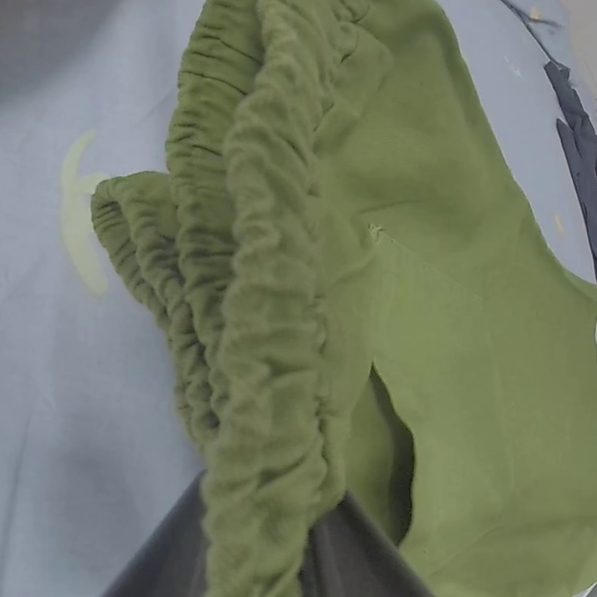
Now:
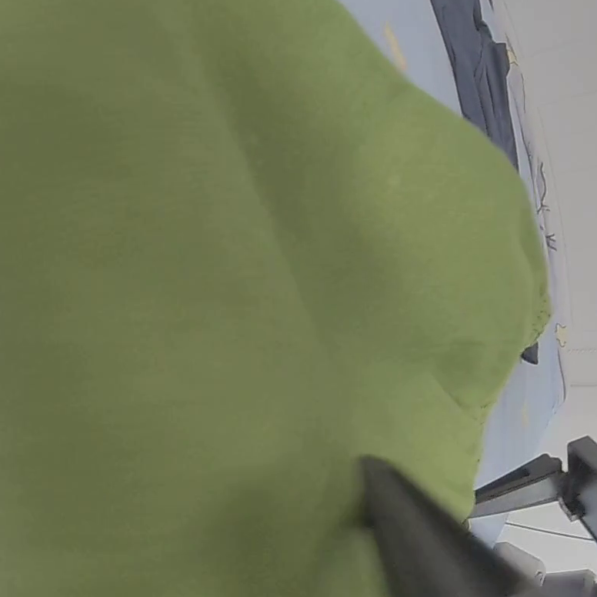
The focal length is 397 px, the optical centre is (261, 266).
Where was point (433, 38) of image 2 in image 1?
[573, 201]
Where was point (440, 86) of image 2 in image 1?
[579, 238]
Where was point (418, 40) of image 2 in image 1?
[567, 210]
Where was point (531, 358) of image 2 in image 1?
out of view
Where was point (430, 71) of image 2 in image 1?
[574, 230]
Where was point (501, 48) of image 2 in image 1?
out of view
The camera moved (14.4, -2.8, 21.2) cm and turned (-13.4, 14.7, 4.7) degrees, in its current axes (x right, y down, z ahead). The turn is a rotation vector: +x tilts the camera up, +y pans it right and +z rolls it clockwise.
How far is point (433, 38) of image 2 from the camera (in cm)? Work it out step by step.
Match in image 1: (573, 201)
Lens distortion: too large to triangulate
Depth by eye ≈ 33.4 cm
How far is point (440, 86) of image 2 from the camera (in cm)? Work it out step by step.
Match in image 1: (579, 238)
Lens distortion: too large to triangulate
Depth by eye ≈ 31.3 cm
